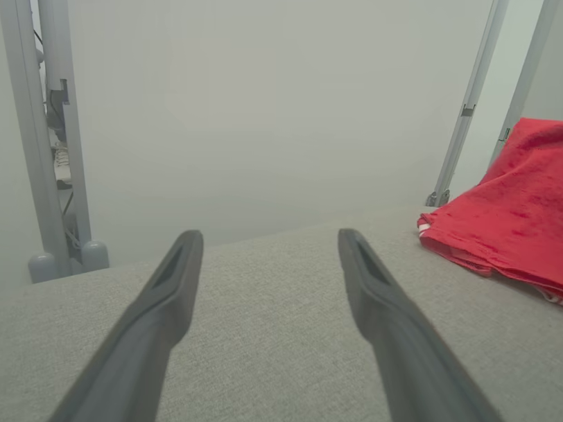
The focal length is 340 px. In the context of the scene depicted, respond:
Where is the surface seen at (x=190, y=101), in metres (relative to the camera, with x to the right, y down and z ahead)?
(-0.153, -0.183, 0.569)

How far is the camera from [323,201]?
32.68 inches

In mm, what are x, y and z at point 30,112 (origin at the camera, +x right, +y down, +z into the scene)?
(-341, -134, 449)

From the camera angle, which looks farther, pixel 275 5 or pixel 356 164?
pixel 356 164

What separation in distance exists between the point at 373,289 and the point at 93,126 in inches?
21.42

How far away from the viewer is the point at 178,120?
57.2cm

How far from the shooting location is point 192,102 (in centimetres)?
57.2

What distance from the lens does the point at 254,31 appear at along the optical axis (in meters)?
0.58

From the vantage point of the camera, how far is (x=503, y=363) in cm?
24.2

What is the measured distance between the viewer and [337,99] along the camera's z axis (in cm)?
72.9

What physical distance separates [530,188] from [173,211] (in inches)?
21.38

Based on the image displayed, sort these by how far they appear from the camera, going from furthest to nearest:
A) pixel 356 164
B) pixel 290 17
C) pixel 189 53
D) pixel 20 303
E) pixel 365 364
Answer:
pixel 356 164
pixel 290 17
pixel 189 53
pixel 20 303
pixel 365 364

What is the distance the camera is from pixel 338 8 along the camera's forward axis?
25.44 inches

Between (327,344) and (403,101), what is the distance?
2.447ft

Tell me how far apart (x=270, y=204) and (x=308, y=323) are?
0.50 m

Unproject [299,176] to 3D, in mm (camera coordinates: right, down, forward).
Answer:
(39, -76, 759)

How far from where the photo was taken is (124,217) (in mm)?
588

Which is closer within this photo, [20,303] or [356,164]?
[20,303]

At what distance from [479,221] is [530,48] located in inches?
27.98

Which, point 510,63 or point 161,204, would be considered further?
point 510,63

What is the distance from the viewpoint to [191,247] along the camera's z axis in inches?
3.62

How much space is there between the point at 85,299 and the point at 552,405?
341mm

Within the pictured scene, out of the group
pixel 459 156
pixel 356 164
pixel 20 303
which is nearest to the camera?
pixel 20 303
